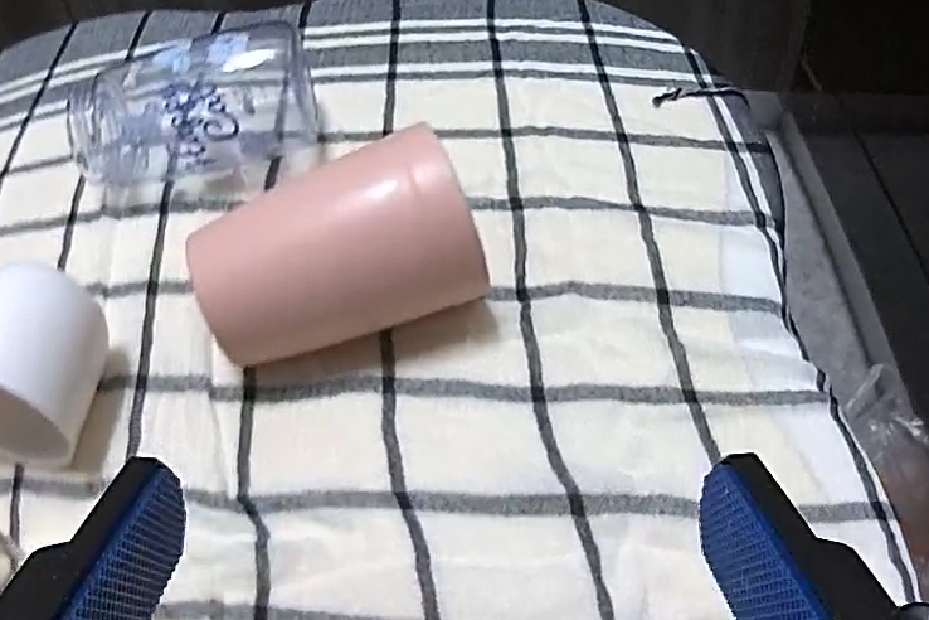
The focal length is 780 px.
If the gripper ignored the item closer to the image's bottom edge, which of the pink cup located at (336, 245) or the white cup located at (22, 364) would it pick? the pink cup
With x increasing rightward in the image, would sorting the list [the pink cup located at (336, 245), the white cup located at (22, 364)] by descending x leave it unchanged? yes
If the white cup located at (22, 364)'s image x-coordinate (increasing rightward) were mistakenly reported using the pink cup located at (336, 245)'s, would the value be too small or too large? too large
